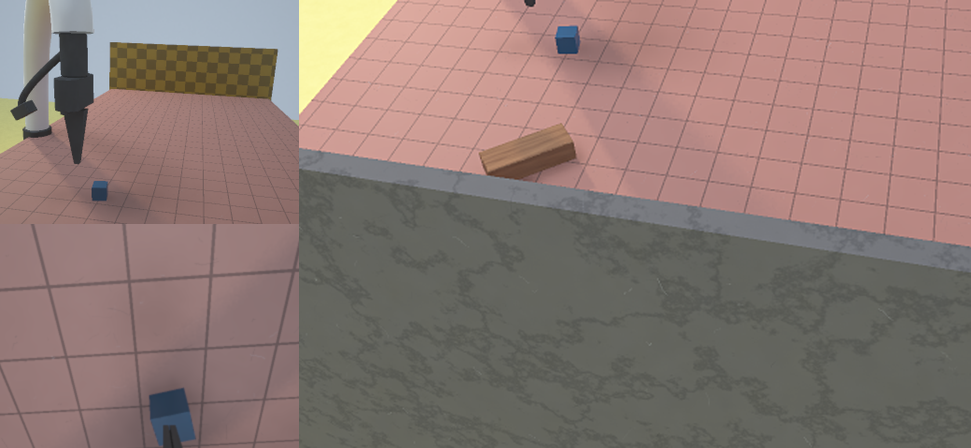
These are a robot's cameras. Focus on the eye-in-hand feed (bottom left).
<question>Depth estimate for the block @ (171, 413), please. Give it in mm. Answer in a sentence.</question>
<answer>The block @ (171, 413) appears at a camera distance of 176 millimetres.</answer>
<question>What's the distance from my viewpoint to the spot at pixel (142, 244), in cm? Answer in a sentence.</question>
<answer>In this image, the depth of the spot at pixel (142, 244) is roughly 15.4 centimetres.</answer>
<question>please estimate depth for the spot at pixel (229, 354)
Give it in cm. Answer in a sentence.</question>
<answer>In this image, the depth of the spot at pixel (229, 354) is roughly 18.8 centimetres.</answer>
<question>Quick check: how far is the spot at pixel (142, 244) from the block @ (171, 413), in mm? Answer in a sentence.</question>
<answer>Taking depth into account, the spot at pixel (142, 244) and the block @ (171, 413) are 114 millimetres apart.</answer>
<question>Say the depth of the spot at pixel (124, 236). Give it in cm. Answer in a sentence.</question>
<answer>The camera sees the spot at pixel (124, 236) at a depth of 15.2 centimetres.</answer>
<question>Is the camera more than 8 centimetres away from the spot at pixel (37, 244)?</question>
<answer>Yes.</answer>
